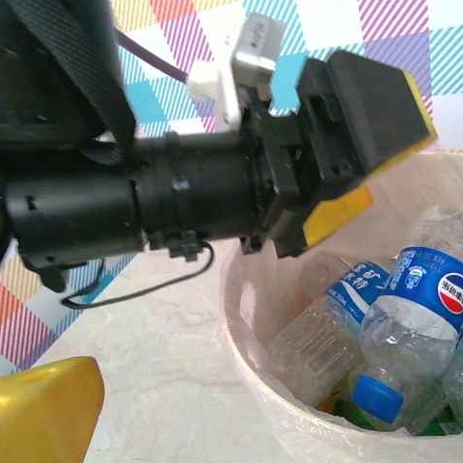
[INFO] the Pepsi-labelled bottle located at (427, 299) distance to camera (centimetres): 24
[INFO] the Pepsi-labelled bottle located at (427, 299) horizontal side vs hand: right
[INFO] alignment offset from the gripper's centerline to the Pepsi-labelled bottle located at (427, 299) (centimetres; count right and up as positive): (9, -7)
